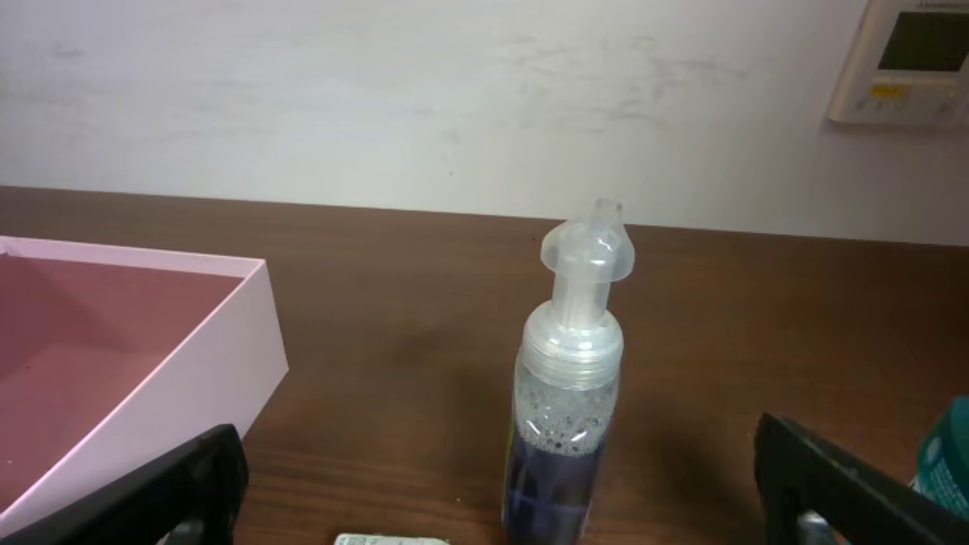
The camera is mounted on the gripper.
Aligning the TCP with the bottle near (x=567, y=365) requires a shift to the right.
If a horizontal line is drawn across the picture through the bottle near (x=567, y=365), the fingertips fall below it.
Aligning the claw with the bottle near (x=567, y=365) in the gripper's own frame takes 3.3 cm right and 3.9 cm down.
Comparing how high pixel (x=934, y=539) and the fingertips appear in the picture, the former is lower.
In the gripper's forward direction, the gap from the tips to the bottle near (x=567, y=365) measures 8.4 cm.
